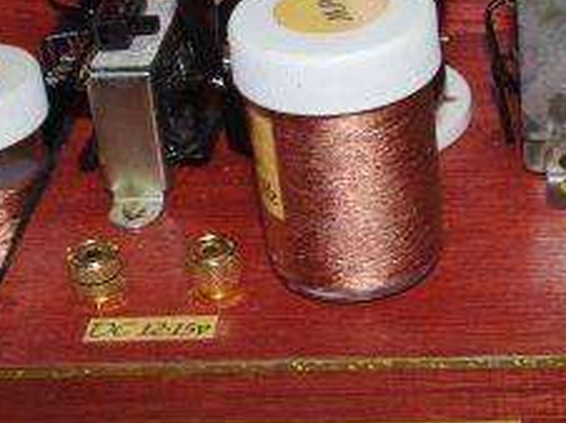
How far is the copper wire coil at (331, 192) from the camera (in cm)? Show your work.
Endpoints: (347, 114), (347, 302)
Physical size ~ 4.2 cm
Apparent size = 302 - 114 = 188 px
Focal length ~ 1510 px
Depth = focal length * physical size / apparent size = 1510 * 4.2 / 188 = 33.7 cm
